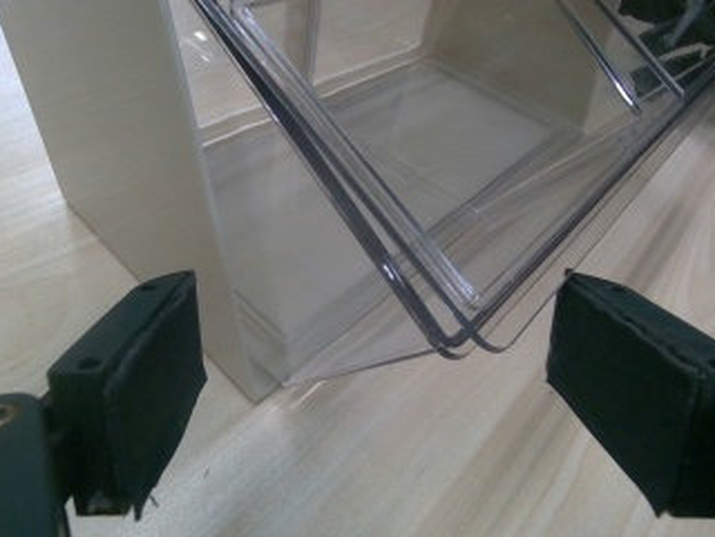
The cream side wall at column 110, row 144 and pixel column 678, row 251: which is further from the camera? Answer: pixel column 678, row 251
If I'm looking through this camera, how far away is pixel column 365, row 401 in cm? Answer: 16.2 cm
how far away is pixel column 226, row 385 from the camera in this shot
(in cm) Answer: 15.7 cm
